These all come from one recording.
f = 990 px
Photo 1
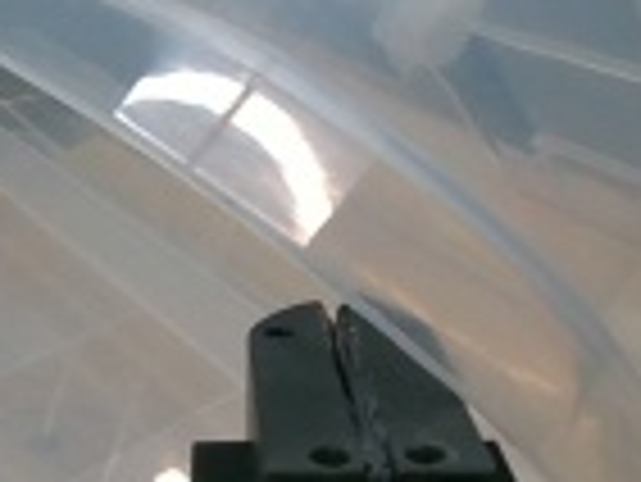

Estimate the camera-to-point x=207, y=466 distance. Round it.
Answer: The camera is 9 centimeters from point x=207, y=466.
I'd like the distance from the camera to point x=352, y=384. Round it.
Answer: Its depth is about 10 centimeters.
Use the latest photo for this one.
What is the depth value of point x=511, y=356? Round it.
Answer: Approximately 10 centimeters.
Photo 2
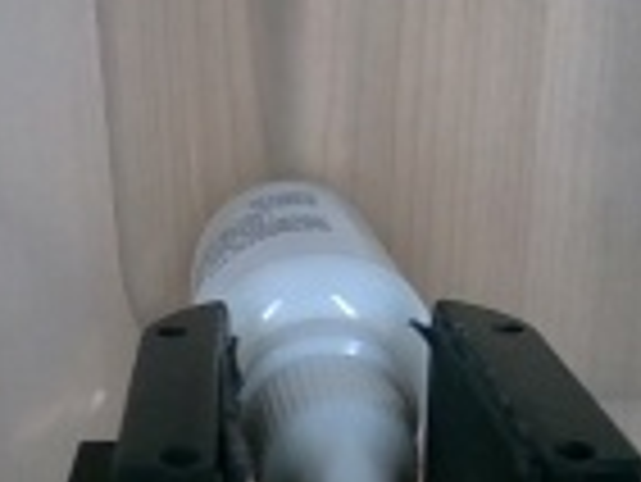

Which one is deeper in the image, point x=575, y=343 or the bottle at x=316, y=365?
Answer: I'd go with point x=575, y=343.
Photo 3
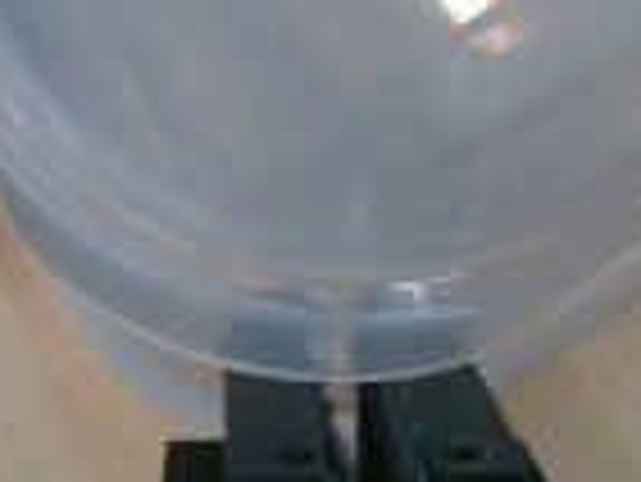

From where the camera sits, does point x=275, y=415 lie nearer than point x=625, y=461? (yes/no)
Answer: yes
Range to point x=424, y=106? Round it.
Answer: Approximately 23 centimeters.
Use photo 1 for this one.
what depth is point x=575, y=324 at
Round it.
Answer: 10 centimeters from the camera.
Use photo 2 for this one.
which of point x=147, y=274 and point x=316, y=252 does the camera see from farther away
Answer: The more distant is point x=147, y=274.
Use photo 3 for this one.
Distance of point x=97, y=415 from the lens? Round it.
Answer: Estimated at 23 centimeters.
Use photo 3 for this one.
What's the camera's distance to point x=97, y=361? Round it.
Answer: Its depth is about 23 centimeters.
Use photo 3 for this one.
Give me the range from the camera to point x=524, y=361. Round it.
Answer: That's 22 centimeters.
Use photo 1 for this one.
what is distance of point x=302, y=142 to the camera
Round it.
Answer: Its depth is about 10 centimeters.
